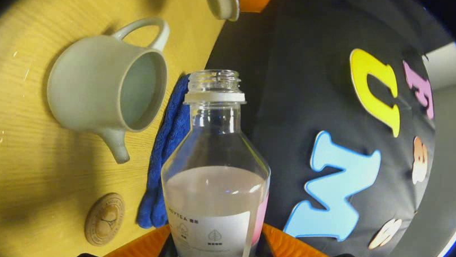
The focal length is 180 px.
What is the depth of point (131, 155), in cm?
25.0
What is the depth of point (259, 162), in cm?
9.3
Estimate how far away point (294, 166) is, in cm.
43.0
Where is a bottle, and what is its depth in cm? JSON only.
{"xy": [214, 187], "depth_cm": 7.9}
